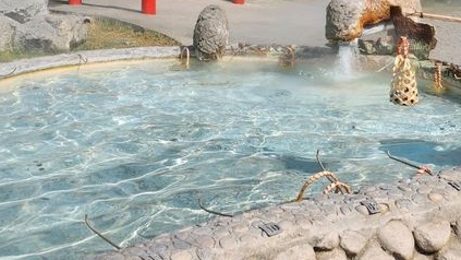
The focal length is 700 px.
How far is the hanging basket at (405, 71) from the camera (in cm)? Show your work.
Edges: (403, 36), (403, 106)
True size: about 39.7 cm
Size in pixels = 106 - 36 = 70 px
Distance = focal length * true size / size in pixels = 700 * 39.7 / 70 = 397.0 cm
